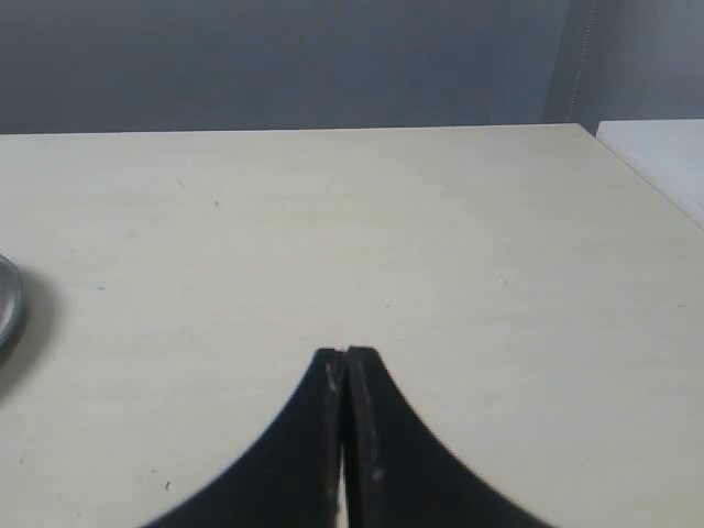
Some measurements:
Depth of the spot at pixel (592, 372) from the viewer? (in cm) Roughly is fine. 35 centimeters
Depth of the spot at pixel (431, 238) from the viewer? (in cm) Roughly is fine. 48 centimeters
Depth of the spot at pixel (267, 294) from the viewer? (in cm) Roughly is fine. 41 centimeters
Depth of the spot at pixel (641, 158) from the viewer? (in cm) Roughly is fine. 59 centimeters
